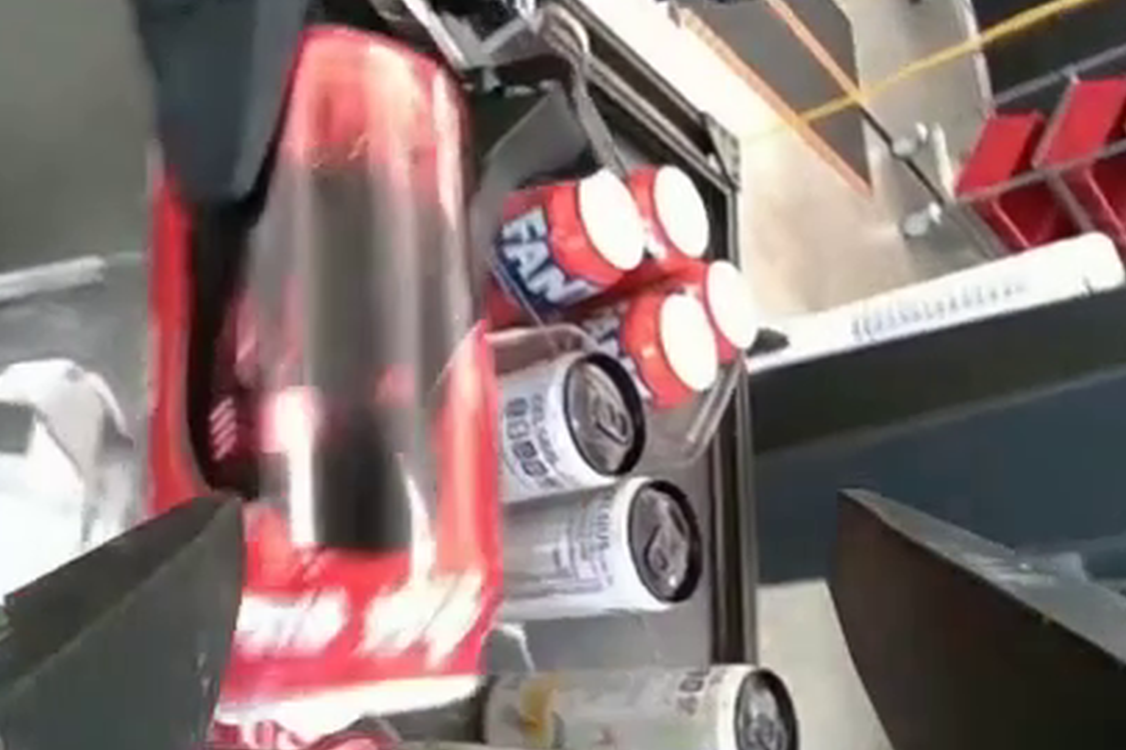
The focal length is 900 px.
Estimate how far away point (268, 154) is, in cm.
14.7
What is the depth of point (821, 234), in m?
3.28
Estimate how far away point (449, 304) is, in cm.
15.1
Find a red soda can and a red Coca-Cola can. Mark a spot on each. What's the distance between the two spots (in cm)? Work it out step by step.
Red soda can: at (568, 245), depth ≈ 49.8 cm
Red Coca-Cola can: at (668, 195), depth ≈ 55.1 cm
Offset across the image ≈ 7.9 cm
Depth offset = 55.1 − 49.8 = 5.3 cm
Total distance = √(offset across the image² + depth offset²) = √(7.9² + 5.3²) = 9.5 cm
